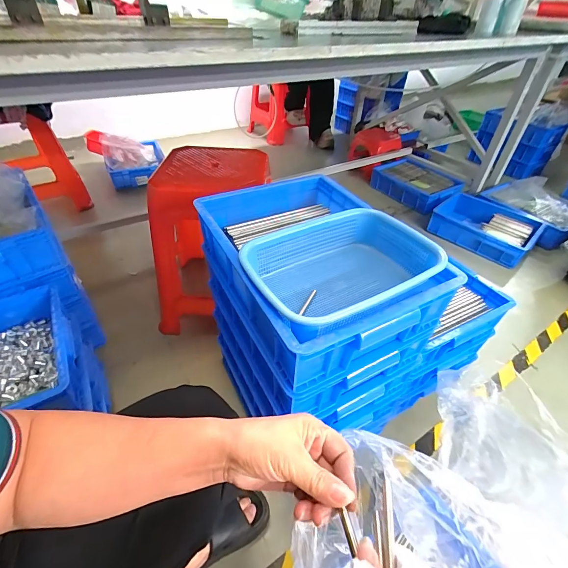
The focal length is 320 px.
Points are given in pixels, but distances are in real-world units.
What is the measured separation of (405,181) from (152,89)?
4.780 feet

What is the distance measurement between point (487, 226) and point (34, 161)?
215.3cm

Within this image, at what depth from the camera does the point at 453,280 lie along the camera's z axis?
1.553ft

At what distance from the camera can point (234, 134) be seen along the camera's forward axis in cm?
237.8

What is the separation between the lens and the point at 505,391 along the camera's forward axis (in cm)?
89.1

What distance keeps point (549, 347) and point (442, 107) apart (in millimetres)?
2088

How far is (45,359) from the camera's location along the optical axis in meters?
0.630

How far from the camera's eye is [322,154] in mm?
2319

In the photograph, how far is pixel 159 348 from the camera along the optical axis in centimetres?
95.9

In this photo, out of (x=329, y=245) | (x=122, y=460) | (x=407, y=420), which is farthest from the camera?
(x=407, y=420)

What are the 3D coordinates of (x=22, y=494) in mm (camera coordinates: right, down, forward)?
(-217, 175, 266)

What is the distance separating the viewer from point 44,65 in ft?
1.375

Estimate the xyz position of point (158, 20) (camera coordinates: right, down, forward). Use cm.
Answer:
(-25.3, -53.2, 64.5)

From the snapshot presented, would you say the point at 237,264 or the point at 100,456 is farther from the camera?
the point at 237,264

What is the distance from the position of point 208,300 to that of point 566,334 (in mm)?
1218

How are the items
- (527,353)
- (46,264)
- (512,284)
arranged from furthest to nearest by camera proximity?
(512,284)
(527,353)
(46,264)

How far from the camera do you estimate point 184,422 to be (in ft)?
1.001

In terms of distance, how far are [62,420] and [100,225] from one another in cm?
108.8

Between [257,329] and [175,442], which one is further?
[257,329]

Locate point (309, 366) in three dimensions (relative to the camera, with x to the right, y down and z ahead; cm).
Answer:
(3.6, 11.4, 44.3)

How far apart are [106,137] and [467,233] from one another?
5.917 ft

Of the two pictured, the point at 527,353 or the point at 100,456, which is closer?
the point at 100,456

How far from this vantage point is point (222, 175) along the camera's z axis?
0.845m
